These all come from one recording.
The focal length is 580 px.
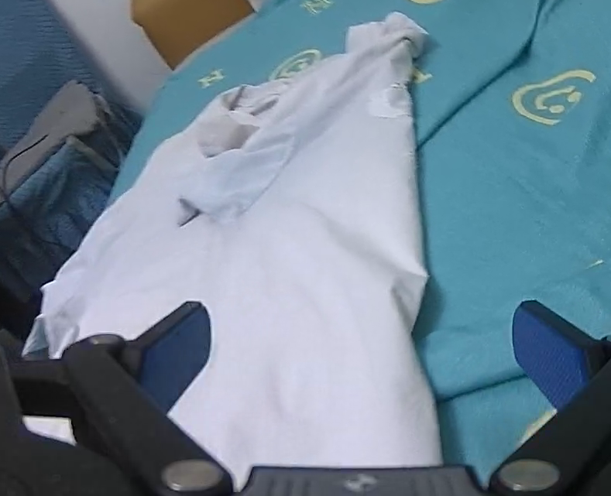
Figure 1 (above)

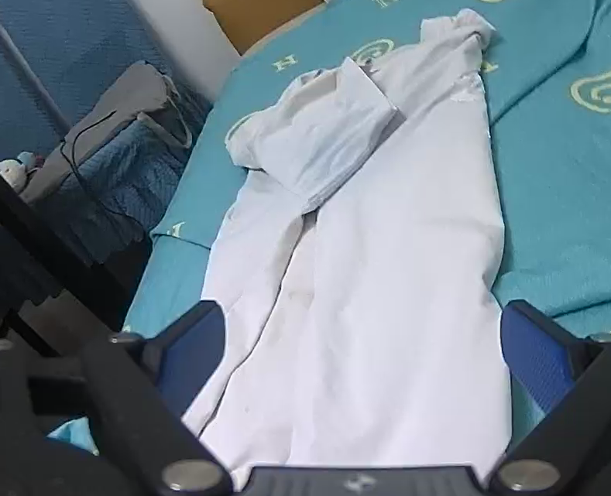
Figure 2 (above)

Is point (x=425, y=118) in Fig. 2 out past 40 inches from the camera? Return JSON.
{"estimate": false}
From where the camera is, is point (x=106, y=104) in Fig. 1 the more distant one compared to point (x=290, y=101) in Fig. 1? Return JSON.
{"estimate": true}
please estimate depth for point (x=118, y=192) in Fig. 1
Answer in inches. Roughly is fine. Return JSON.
{"estimate_in": 31}
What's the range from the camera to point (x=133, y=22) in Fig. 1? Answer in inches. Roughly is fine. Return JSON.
{"estimate_in": 50}
